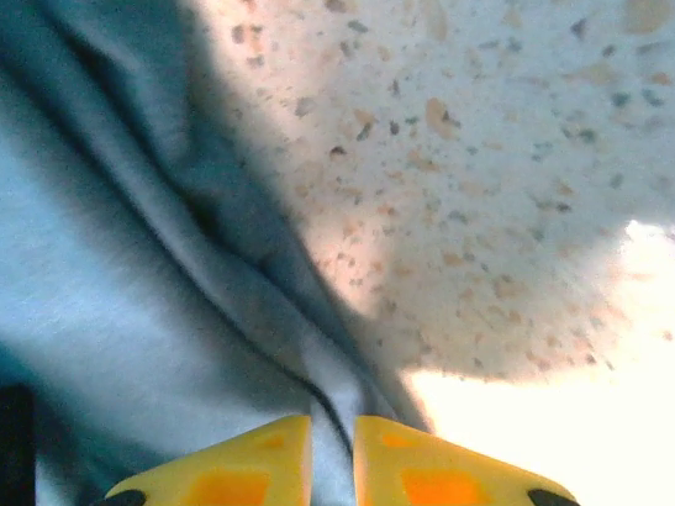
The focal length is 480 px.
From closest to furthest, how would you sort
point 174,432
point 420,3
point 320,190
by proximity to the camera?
point 420,3 → point 320,190 → point 174,432

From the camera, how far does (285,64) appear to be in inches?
2.67

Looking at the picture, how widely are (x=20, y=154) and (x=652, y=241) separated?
8.8 cm

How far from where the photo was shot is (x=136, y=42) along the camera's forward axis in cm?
6.5

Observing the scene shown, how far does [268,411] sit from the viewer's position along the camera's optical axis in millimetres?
92

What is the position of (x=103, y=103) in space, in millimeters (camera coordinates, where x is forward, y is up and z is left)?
(69, 22, 34)

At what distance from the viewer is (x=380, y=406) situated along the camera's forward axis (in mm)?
97

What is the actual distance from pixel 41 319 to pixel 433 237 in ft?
0.243

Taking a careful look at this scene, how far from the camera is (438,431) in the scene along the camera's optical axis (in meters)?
0.107

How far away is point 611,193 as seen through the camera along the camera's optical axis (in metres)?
0.062

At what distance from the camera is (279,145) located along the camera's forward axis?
7.6cm

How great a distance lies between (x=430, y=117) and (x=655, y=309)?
0.139ft

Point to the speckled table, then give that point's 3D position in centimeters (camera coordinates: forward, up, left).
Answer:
[484,143], at (6.4, 1.4, -1.9)

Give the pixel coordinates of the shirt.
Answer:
(89,279)

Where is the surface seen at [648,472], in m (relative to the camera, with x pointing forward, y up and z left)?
(0.089, -0.041, -0.057)

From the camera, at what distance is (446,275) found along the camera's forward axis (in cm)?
8.0

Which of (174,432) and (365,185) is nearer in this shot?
(365,185)

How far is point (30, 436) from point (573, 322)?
0.131 metres

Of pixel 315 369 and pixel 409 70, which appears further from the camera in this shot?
pixel 315 369
